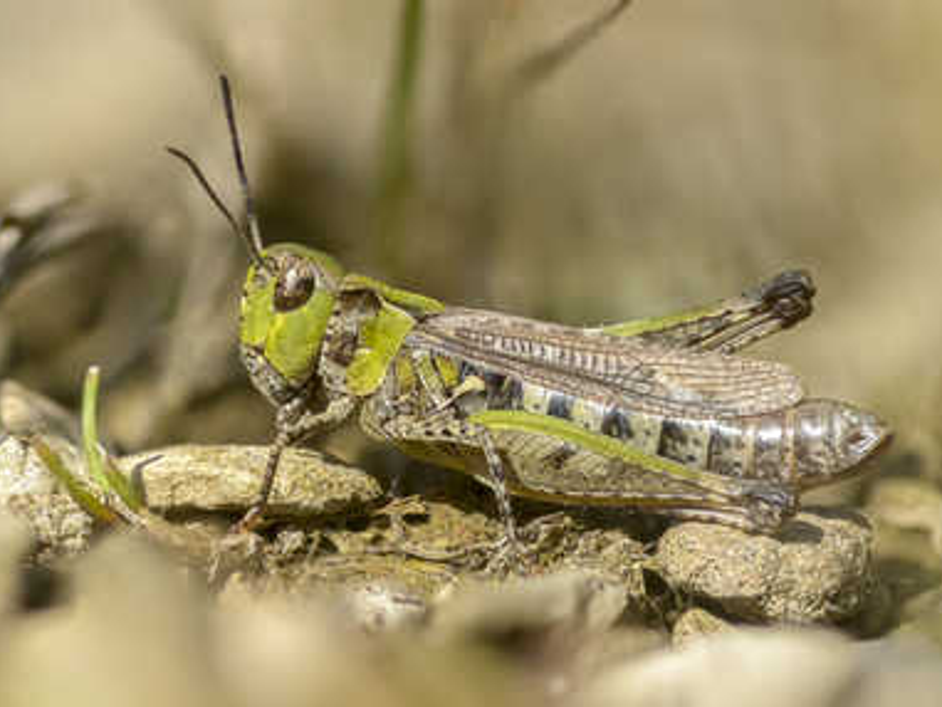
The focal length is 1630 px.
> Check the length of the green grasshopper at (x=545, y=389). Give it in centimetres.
roughly 2.2 centimeters
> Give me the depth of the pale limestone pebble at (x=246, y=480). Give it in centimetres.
roughly 5.0 centimeters
